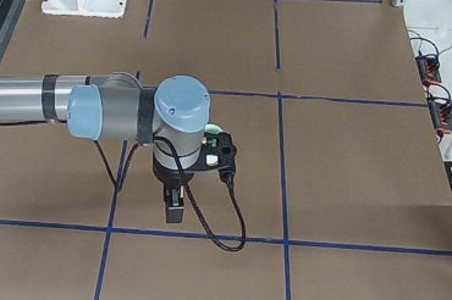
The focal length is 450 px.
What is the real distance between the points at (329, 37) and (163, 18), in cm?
51.3
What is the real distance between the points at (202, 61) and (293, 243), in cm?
56.6
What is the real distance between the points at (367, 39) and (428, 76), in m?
0.221
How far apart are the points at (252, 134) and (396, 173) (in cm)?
36.3
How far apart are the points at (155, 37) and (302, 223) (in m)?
0.687
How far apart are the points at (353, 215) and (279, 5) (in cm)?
70.9
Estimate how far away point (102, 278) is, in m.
0.962
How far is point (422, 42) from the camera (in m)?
1.483
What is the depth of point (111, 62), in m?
1.306
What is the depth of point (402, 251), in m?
0.997
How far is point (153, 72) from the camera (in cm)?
128.9
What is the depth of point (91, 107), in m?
0.606
